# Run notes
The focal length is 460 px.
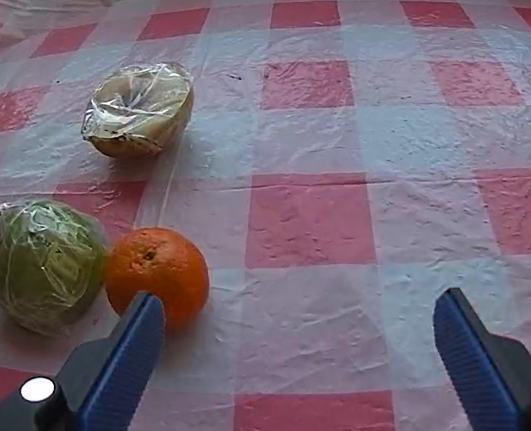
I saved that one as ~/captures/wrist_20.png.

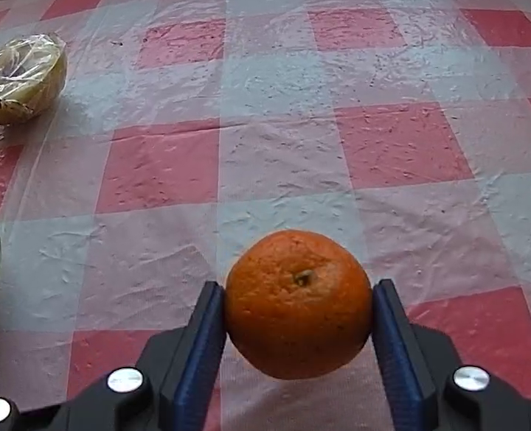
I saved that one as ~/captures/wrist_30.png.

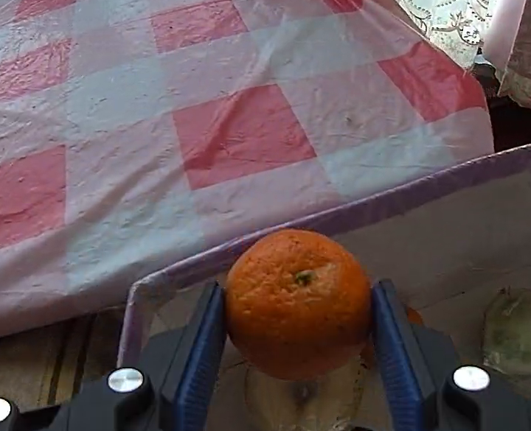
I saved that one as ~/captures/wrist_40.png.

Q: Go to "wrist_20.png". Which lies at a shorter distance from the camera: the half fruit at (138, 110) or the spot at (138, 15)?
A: The half fruit at (138, 110)
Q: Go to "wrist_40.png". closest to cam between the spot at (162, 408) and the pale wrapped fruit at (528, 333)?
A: The spot at (162, 408)
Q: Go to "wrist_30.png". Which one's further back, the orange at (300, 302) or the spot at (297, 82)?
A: The spot at (297, 82)
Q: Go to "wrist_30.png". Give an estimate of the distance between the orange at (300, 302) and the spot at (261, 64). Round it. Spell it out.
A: Eighteen centimetres
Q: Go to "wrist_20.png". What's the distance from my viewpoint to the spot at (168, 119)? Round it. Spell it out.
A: Twenty-two centimetres
